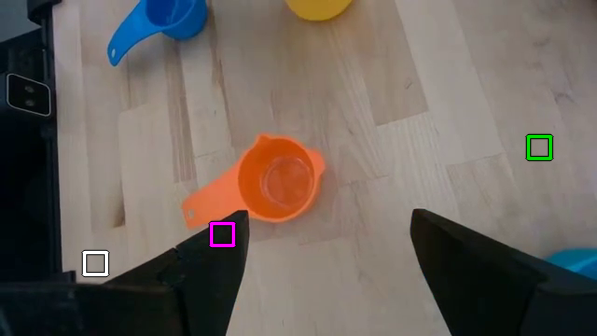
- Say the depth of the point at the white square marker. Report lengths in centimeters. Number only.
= 33.1
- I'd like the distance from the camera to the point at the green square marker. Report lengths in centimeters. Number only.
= 24.0
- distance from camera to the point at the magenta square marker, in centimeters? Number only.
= 8.3
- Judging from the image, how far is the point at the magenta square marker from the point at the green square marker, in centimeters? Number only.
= 26.7
